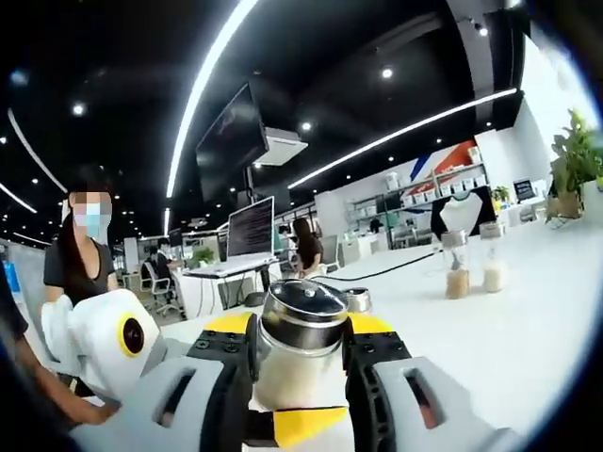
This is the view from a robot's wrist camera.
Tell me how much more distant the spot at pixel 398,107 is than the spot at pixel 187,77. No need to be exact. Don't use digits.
One hundred twenty-one centimetres
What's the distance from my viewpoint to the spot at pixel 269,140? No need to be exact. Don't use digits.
Two hundred eighty-six centimetres
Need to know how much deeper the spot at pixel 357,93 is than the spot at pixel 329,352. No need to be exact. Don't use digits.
Two hundred forty centimetres
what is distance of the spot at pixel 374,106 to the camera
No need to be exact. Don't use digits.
Two hundred eighty-two centimetres
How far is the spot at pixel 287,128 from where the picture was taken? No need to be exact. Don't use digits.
Three hundred twenty-eight centimetres
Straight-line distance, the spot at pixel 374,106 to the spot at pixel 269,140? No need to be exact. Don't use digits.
One hundred ninety-one centimetres
